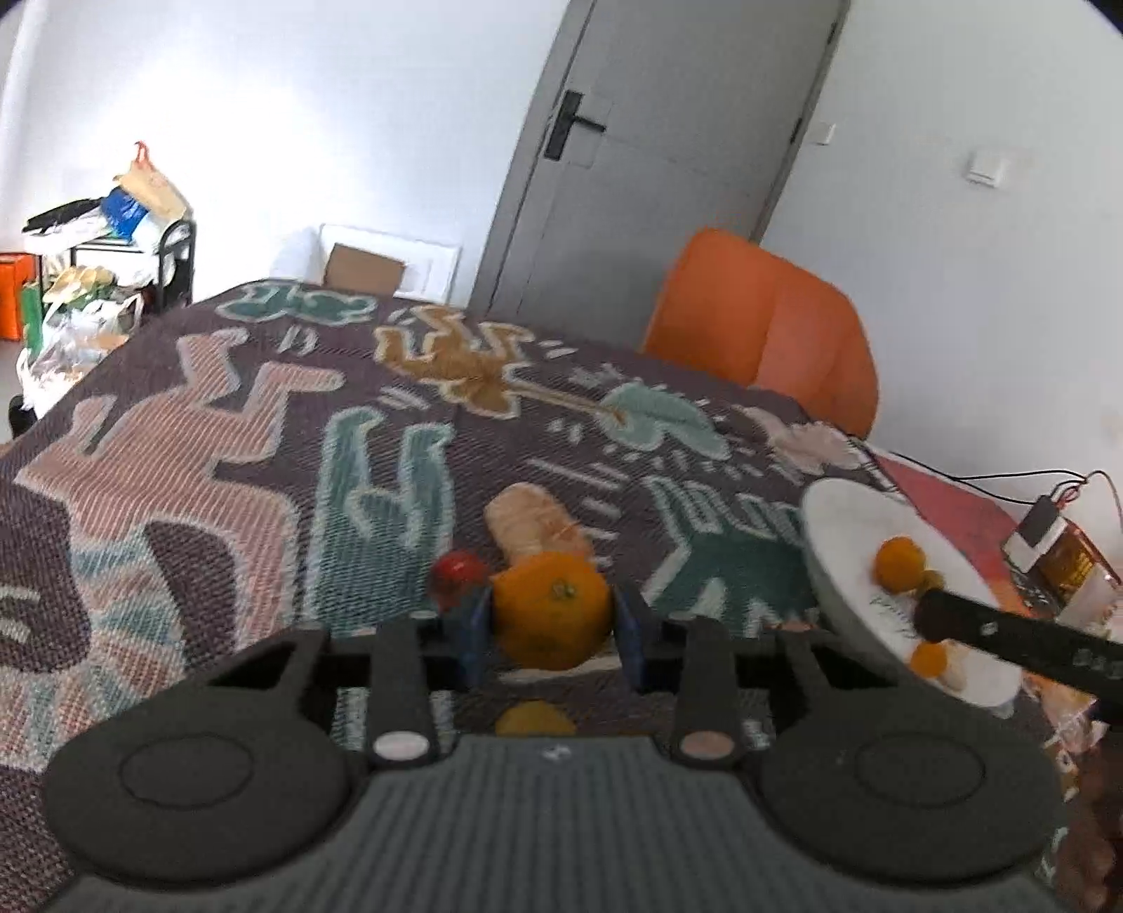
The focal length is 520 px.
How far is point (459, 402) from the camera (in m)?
0.326
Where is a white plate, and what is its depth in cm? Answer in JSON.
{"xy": [848, 518], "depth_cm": 33.2}
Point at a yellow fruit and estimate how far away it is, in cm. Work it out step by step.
Location: (552, 607)
Edges: (552, 552), (552, 670)
Span in pixels = 670 - 552 = 118 px
Actual span ≈ 3.2 cm
Depth = focal length * actual span / span in pixels = 520 * 3.2 / 118 = 14.1 cm
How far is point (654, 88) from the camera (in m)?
1.277
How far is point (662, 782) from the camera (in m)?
0.053
